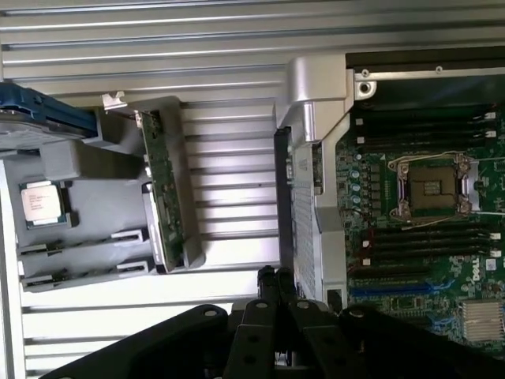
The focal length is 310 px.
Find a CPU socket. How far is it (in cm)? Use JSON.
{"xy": [435, 187], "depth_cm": 35.7}
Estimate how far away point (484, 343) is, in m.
0.365
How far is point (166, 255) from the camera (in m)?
0.299
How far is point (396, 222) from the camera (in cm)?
35.9
